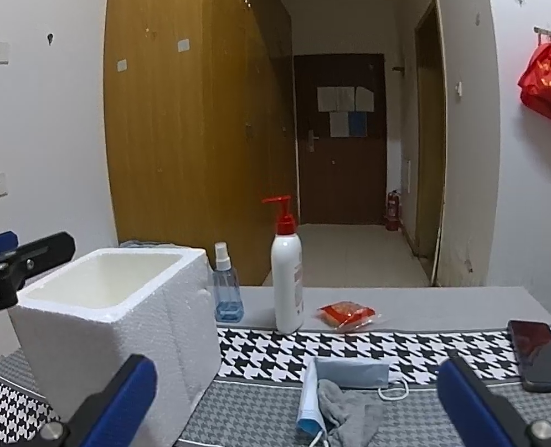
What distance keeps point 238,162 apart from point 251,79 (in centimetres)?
65.6

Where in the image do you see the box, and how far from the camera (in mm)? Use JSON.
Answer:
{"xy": [118, 326], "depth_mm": 229}

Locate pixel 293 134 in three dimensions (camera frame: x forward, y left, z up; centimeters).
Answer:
(381.9, -19.5, 103.2)

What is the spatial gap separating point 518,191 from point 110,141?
76.99 inches

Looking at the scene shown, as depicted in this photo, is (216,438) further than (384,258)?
No

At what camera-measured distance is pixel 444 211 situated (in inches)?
78.16

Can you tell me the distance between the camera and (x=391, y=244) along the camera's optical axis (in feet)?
10.572

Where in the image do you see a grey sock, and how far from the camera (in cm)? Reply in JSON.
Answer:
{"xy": [350, 431], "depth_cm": 25.8}

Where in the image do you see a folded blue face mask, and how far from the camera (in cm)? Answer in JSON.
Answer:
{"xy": [350, 373], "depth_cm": 34.9}

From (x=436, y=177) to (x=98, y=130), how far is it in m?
2.487

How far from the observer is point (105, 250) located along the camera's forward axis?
1.371 ft

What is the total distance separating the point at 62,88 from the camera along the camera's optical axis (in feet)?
4.134

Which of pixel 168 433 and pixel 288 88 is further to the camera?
pixel 288 88

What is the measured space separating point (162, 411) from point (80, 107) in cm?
160.5

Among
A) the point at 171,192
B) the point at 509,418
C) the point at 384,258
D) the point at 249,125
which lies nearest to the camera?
the point at 509,418

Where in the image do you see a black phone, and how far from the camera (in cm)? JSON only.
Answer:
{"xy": [539, 354], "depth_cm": 33.4}

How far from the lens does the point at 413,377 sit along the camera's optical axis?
1.188 ft

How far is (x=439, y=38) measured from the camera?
177.0cm

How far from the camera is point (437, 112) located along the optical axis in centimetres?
247.1

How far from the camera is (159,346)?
11.01 inches

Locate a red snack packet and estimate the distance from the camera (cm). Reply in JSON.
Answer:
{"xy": [347, 314], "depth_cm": 48.8}

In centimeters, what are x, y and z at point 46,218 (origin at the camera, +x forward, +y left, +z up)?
(123.1, 99.2, 4.8)

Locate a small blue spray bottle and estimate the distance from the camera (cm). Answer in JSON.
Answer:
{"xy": [227, 294], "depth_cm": 53.3}
